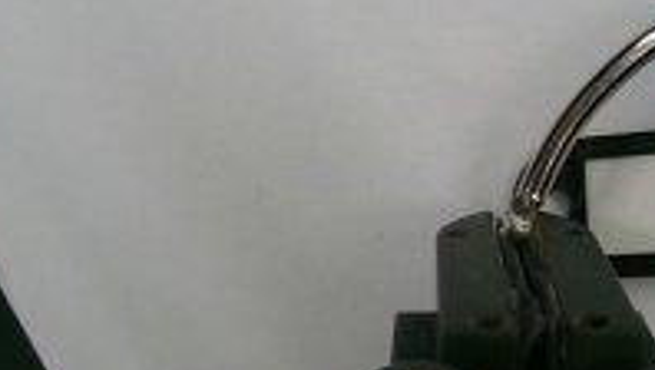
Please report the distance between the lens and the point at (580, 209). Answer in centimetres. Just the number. 9
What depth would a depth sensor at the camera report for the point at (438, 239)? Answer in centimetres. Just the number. 11
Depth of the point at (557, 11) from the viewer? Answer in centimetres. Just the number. 12
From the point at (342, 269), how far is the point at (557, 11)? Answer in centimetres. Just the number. 6
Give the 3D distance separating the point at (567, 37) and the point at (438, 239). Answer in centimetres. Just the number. 4
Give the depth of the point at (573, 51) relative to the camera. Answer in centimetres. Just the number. 12
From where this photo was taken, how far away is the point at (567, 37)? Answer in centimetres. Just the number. 12
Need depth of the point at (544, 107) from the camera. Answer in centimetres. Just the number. 12
